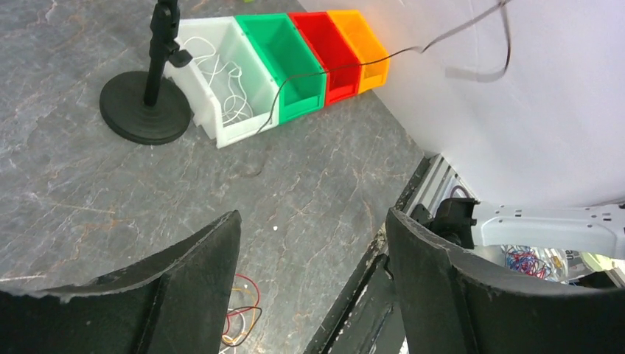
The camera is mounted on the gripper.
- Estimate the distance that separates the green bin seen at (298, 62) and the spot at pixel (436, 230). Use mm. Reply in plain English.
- Somewhere around 399 millimetres.
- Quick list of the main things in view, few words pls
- Colored bins, cables, black round-base stand, gripper fingers
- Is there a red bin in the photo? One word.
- Yes
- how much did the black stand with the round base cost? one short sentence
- The photo can't tell me what the stand cost.
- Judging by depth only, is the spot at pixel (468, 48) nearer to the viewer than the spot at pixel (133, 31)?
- No.
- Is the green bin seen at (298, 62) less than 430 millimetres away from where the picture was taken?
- No.
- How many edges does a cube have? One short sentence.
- A cube has 12 edges.
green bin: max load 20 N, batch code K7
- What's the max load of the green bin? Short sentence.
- The green bin's max load is 20 N.
